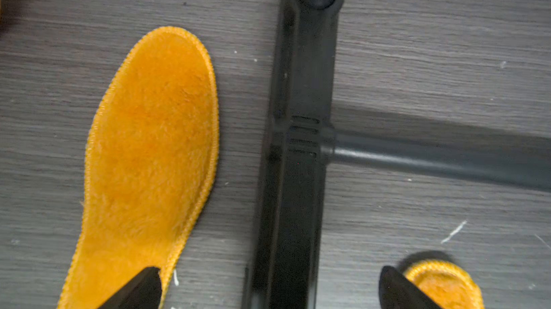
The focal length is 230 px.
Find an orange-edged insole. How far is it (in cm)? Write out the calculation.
Location: (153, 142)
Edge pixels: (84, 182), (202, 207)
Span in pixels = sqrt((202 - 84)^2 + (207 - 182)^2) = 121 px
Actual span: about 7.2 cm
Depth = focal length * actual span / span in pixels = 230 * 7.2 / 121 = 13.7 cm
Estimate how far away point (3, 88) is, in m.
0.15
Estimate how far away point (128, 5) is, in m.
0.16
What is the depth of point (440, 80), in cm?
15.5
